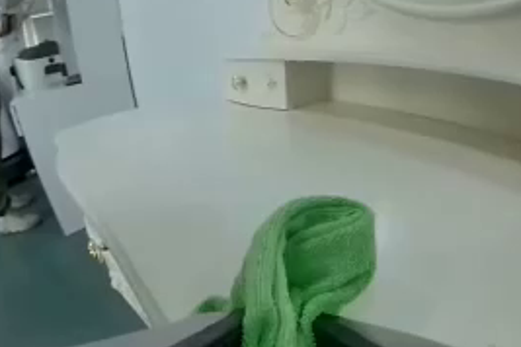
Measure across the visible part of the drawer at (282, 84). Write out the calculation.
Physical size: about 17.5 cm
Edge pixels: (224, 82), (327, 87)
Size in the image = sqrt((327 - 224)^2 + (87 - 82)^2) = 103 px
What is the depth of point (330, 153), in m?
0.298
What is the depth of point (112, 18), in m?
1.257
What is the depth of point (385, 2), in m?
0.368
